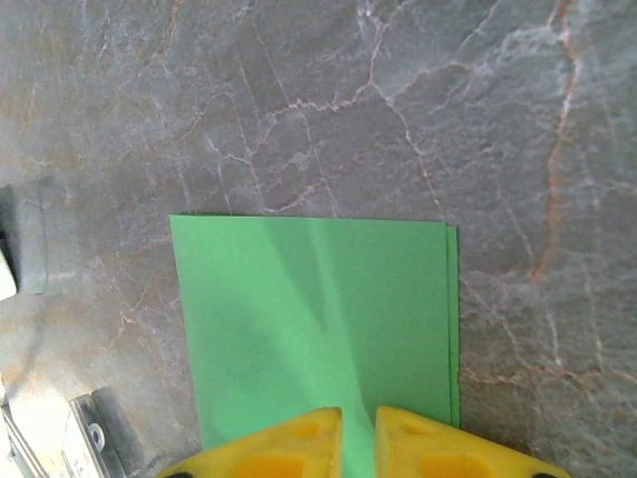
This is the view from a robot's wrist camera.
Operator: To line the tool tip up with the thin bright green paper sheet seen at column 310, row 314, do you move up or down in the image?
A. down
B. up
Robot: B
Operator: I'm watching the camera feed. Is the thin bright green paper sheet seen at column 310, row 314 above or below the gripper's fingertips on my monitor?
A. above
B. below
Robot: A
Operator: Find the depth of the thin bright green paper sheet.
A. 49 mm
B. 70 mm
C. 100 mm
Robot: C
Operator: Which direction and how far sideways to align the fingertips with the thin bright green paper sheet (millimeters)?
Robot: 12 mm left
